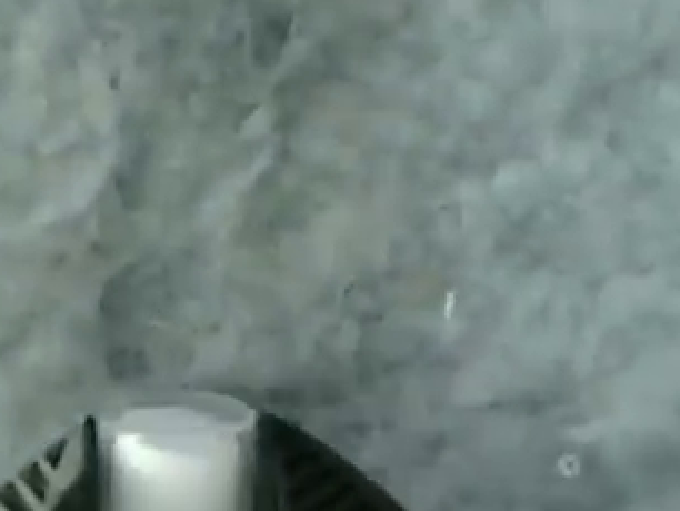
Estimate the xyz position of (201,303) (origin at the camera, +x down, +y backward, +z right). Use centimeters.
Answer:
(0.6, -11.7, -1.6)

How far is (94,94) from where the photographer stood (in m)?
0.11

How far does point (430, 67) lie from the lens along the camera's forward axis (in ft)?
0.38

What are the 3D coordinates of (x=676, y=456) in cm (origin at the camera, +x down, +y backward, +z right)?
(2.5, -12.8, 4.1)

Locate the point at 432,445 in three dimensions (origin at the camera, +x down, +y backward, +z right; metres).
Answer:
(0.023, -0.123, 0.011)

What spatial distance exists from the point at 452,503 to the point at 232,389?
3.1 centimetres

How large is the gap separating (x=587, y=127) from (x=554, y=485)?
1.71 inches

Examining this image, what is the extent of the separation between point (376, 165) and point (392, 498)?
0.125 feet

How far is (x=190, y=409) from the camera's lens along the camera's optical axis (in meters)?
0.12

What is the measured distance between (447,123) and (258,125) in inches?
0.84

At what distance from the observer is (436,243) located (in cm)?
12.0

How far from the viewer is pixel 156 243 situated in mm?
116

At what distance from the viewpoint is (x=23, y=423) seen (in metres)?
0.12

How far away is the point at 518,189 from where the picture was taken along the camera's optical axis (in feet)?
0.39

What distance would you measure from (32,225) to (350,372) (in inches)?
1.62

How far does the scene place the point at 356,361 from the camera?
120mm

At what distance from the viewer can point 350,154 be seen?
0.12 metres

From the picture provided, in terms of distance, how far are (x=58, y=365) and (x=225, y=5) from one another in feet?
0.15
